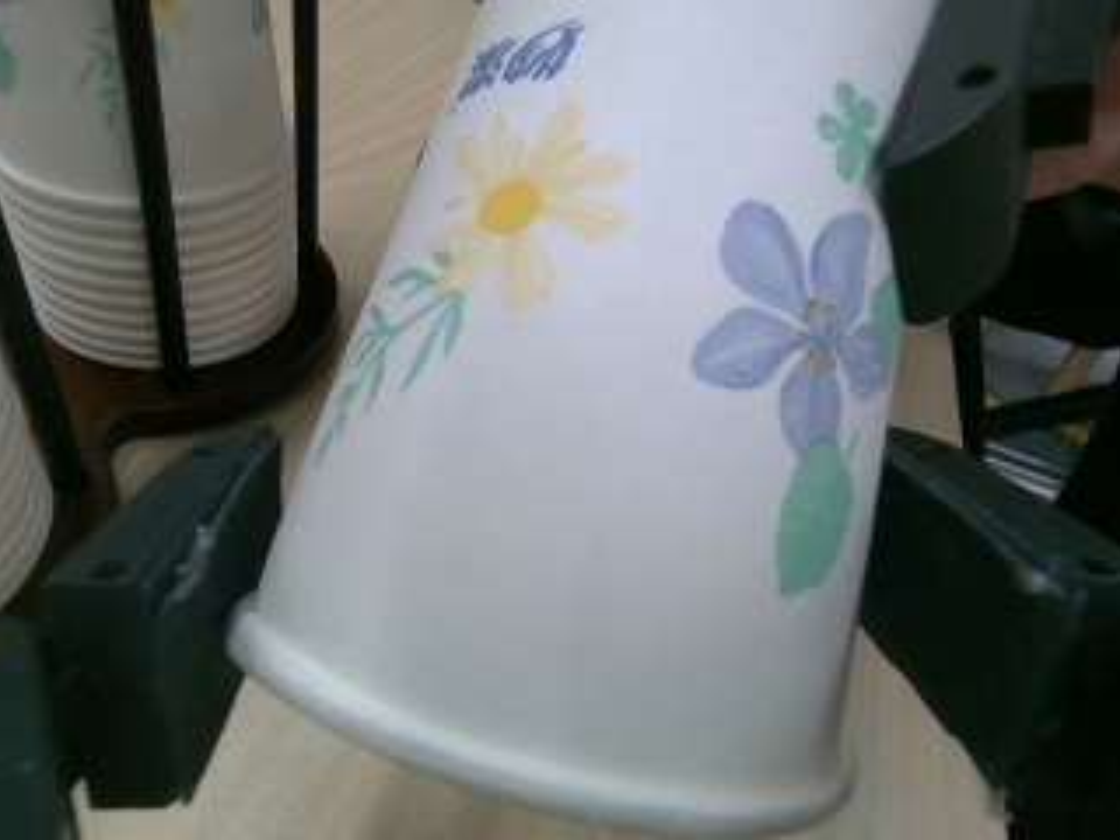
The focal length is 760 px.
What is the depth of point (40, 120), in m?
0.157
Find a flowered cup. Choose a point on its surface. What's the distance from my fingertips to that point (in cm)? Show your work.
Where the fingertips would meet: at (552, 471), depth ≈ 11.4 cm
Flowered cup: at (551, 607), depth ≈ 6.4 cm
Forward = object depth − fingertip depth = 6.4 − 11.4 = -5.0 cm
Right of the fingertips ≈ -0.4 cm
Down from the fingertips ≈ 0.8 cm
Total distance = √(forward² + right² + down²) = √((-5.0)² + (-0.4)² + 0.8²) = 5.1 cm
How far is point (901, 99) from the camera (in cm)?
7.3
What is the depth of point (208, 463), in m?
0.086
